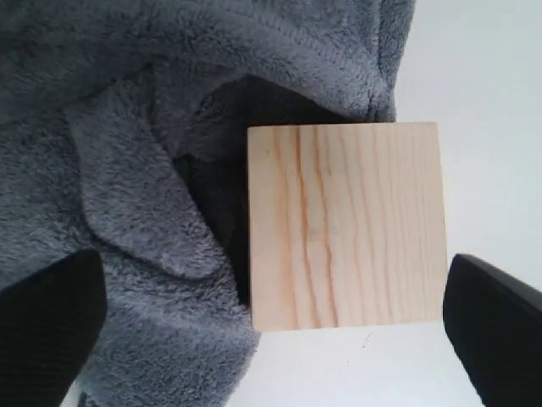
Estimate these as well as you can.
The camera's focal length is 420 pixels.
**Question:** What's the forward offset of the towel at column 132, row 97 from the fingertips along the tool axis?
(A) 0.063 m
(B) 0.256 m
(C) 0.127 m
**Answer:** (A) 0.063 m

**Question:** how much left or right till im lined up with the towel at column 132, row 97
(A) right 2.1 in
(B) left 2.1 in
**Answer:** (B) left 2.1 in

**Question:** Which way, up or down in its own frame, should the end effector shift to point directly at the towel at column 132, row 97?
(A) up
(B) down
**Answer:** (A) up

